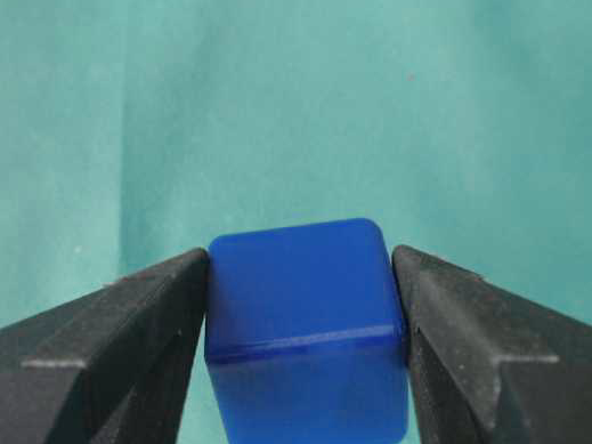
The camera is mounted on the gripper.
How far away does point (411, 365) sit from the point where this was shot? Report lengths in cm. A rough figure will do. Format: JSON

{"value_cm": 13}

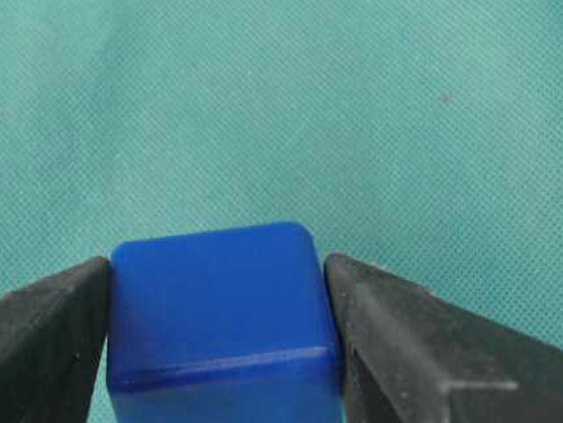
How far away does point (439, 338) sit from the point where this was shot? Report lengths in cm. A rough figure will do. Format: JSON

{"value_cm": 11}

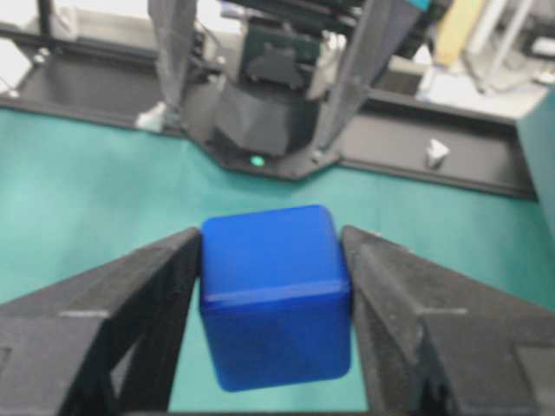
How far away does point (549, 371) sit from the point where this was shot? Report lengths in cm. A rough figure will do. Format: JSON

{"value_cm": 8}

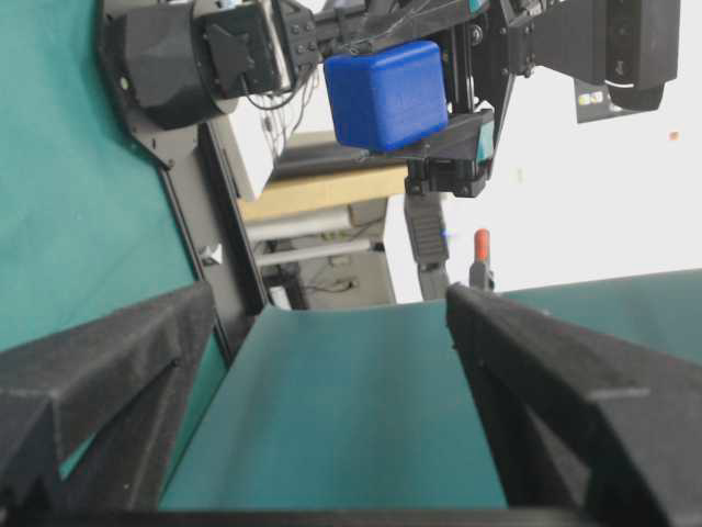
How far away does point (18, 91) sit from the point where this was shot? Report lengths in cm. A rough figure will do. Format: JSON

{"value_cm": 54}

